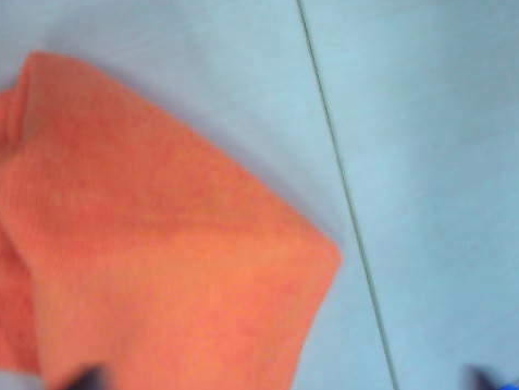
Distance from the claw tips to the rag near x=139, y=270 is estimated at 6.3 inches.
